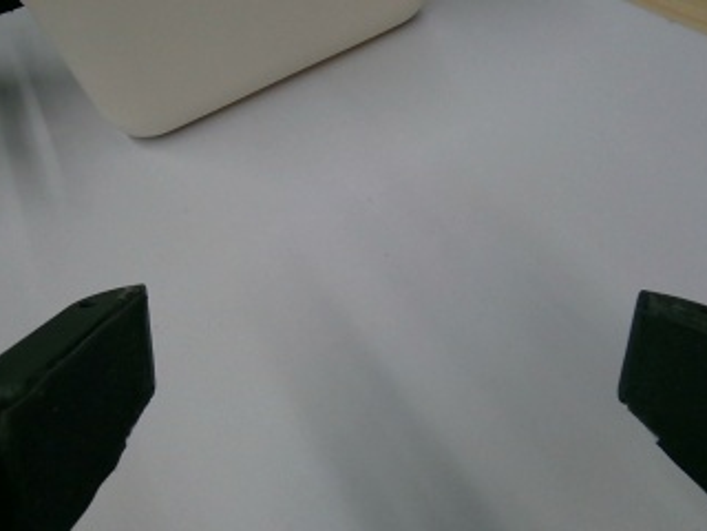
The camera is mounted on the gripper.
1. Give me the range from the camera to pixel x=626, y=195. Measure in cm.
It's roughly 24.2 centimeters from the lens.
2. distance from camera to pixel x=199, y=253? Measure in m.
0.252 meters, roughly.
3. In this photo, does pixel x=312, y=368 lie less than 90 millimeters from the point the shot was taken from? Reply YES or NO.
NO
